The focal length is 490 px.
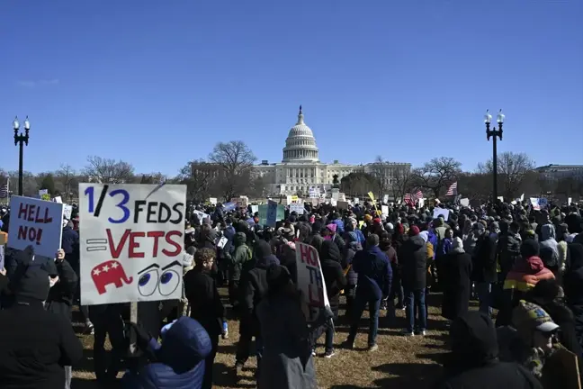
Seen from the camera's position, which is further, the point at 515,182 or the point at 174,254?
the point at 515,182

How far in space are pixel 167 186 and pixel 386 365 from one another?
13.5ft

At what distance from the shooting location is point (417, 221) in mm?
14164

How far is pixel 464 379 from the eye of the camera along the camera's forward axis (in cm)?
230

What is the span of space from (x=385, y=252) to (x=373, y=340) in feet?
5.35

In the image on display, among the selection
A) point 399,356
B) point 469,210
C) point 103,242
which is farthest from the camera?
point 469,210

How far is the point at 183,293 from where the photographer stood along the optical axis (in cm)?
695

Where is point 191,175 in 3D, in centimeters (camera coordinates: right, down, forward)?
(-1401, -270, 6819)

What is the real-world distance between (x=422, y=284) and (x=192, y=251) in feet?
12.6

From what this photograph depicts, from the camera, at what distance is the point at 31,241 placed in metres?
5.69

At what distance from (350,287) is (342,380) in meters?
2.71

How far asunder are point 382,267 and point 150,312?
351cm

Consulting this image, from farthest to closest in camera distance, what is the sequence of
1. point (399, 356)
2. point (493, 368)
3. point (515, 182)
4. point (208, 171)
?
point (208, 171), point (515, 182), point (399, 356), point (493, 368)

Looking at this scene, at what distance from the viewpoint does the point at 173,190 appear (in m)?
4.26

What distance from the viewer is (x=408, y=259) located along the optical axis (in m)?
7.73

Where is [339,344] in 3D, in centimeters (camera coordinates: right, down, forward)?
(74, 231, 751)

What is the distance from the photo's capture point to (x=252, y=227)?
13797 mm

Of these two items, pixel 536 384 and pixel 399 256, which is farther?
pixel 399 256

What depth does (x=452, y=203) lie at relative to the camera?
104 ft

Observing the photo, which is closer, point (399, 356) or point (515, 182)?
point (399, 356)

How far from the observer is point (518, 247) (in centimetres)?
849

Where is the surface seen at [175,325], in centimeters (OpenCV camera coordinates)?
(-65, 74, 275)

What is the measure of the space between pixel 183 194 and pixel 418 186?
174 ft
